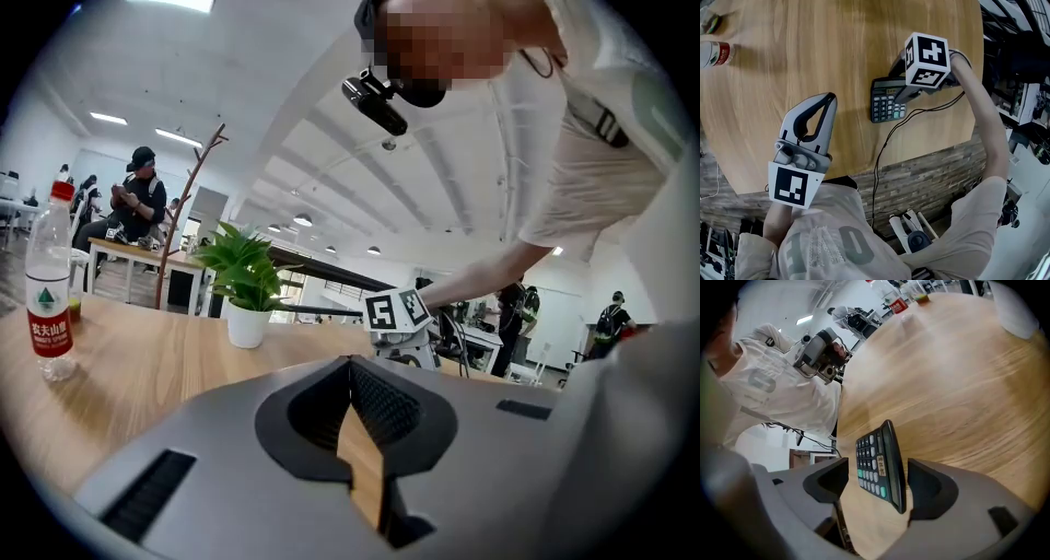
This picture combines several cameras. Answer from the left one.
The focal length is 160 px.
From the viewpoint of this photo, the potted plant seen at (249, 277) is 29.0 cm away.
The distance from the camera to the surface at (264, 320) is 34.7 cm.
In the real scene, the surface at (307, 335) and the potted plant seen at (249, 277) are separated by 32.9 cm, point to point.
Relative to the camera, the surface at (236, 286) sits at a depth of 30.5 cm.
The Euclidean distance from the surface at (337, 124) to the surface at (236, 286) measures 375.6 cm.
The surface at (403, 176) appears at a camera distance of 366.4 cm.
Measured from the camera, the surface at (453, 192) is 333.3 cm away.
